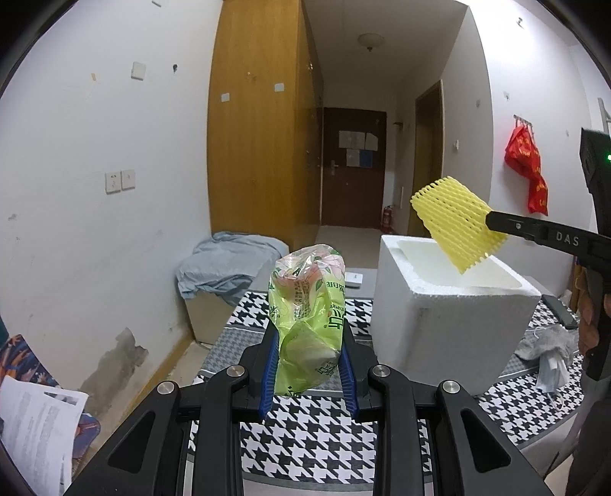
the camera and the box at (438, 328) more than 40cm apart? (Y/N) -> N
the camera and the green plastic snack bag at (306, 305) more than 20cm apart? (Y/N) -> N
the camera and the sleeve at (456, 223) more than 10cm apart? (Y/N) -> Y
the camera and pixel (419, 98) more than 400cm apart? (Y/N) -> N
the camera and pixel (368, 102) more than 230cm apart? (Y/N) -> Y
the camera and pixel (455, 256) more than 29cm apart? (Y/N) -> N
